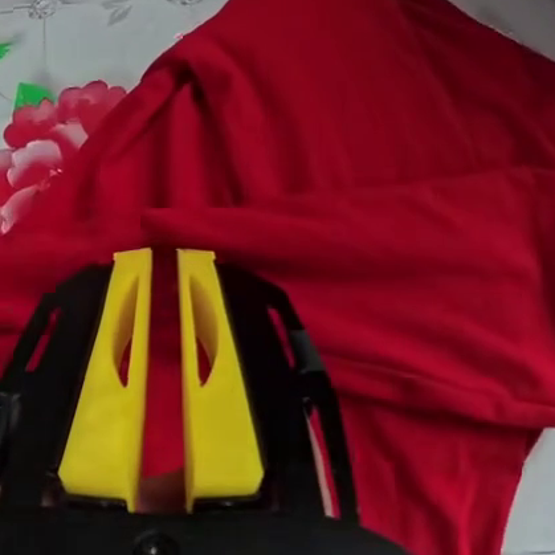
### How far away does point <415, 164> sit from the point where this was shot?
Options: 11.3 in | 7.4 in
7.4 in

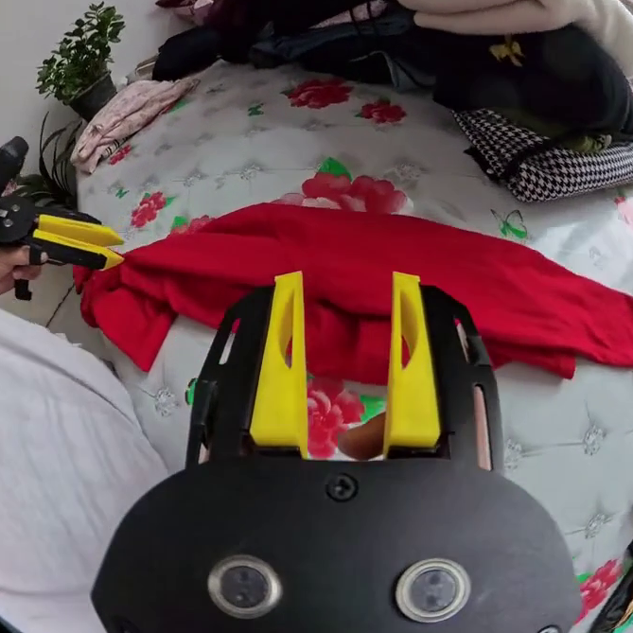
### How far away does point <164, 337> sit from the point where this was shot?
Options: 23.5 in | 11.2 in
11.2 in

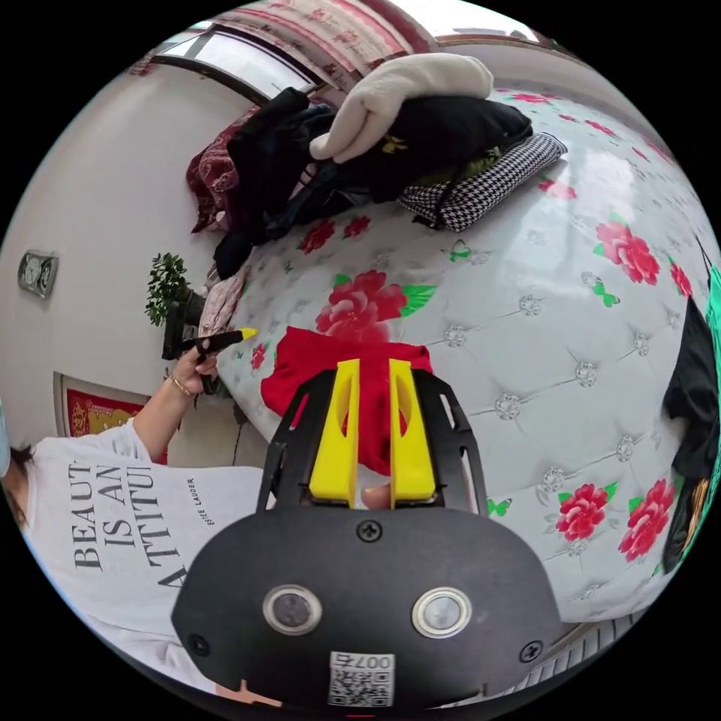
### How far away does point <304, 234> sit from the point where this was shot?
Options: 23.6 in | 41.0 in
23.6 in

